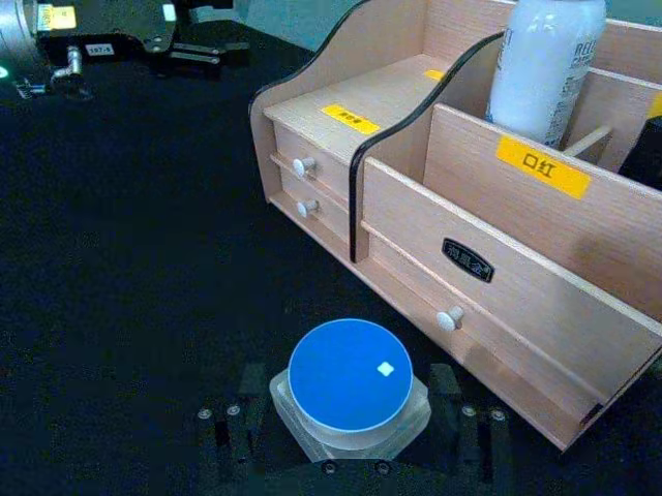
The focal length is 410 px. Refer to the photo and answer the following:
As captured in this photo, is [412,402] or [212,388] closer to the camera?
[412,402]

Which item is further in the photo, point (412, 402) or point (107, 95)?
point (107, 95)

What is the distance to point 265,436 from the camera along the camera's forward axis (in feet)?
0.69

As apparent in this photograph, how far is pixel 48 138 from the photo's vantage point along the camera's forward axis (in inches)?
17.59

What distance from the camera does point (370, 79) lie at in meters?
0.33

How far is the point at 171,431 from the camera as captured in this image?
21.4 centimetres

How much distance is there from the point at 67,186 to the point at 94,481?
28.3cm

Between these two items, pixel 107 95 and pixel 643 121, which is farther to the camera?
pixel 107 95

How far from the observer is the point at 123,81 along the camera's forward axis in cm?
55.9

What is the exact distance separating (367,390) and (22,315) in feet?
0.81

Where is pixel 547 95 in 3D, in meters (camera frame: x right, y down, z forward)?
(0.112, -0.078, 0.206)

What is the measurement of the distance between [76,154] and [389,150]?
35.2 cm

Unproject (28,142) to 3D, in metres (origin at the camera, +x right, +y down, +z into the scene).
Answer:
(-0.328, -0.117, 0.442)

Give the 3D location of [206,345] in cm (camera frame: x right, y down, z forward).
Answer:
(-7.5, 6.0, 25.2)

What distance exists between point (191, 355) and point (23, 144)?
36.1cm

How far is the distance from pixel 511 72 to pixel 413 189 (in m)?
0.08

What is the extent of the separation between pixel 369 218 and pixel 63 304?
0.22 m

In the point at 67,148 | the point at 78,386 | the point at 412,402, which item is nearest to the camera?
the point at 412,402

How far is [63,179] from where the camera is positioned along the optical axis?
0.39 metres

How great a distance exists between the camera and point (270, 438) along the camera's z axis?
20.9 cm

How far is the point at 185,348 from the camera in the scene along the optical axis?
25.0 cm

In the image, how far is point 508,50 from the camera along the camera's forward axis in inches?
8.17

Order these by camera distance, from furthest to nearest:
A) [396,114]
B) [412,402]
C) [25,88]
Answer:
[25,88]
[396,114]
[412,402]
